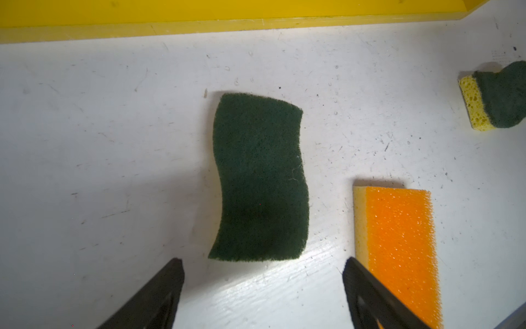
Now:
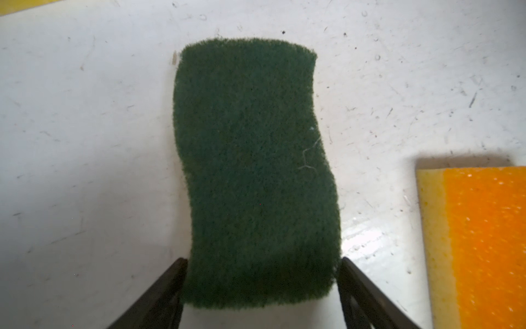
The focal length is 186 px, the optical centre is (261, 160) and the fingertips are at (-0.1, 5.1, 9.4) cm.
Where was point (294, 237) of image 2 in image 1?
[283, 220]
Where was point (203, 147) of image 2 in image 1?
[234, 160]
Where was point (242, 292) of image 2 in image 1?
[251, 251]
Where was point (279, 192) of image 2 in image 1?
[277, 192]
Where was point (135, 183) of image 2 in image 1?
[171, 178]
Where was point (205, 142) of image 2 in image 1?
[235, 157]
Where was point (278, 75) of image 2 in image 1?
[281, 122]
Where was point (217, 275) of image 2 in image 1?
[237, 239]
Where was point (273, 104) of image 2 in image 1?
[277, 139]
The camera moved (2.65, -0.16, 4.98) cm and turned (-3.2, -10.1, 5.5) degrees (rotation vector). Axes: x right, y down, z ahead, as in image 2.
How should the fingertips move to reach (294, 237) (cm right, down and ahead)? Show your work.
Match in image 1: (283, 220)
Lens distortion: small
Corrected for the turn = (283, 220) rotated by (3.2, 10.1, -5.5) degrees = (322, 207)
Disparity in y = 207 - 237 = -30 px
Pixels from centre = 207 - 160 = 47 px
Depth = (focal length * move down - pixels from centre * move ahead) / disparity = (186 * (-0.16) - 47 * 4.98) / (-30) = (-29.76 - 234.06) / (-30) = -263.82 / (-30) = 8.8 cm
Right of the camera ~ 1.5 cm
Down from the camera ~ 3.4 cm
Offset = (right, down, depth) - fingertips = (1.5, 3.4, 8.8) - (-0.1, 5.1, 9.4) = (1.6, -1.7, -0.6) cm
Would closing now pinch that exact spot? maybe
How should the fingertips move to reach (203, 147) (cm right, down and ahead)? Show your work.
Match in image 1: (234, 160)
Lens distortion: small
Corrected for the turn = (234, 160) rotated by (3.2, 10.1, -5.5) degrees = (267, 151)
Disparity in x = 267 - 203 = 64 px
Pixels from centre = 267 - 261 = 6 px
Depth = (focal length * move right - pixels from centre * move ahead) / disparity = (186 * 2.65 - 6 * 4.98) / 64 = (492.9 - 29.88) / 64 = 463.02 / 64 = 7.2 cm
Right of the camera = (x - centre x) * depth / focal length = (203 - 261) * 7.2 / 186 = -2.2 cm
Down from the camera = (y - centre y) * depth / focal length = (147 - 160) * 7.2 / 186 = -0.5 cm
Offset = (right, down, depth) - fingertips = (-2.2, -0.5, 7.2) - (-0.1, 5.1, 9.4) = (-2.1, -5.6, -2.2) cm
Would closing now pinch that exact spot? no
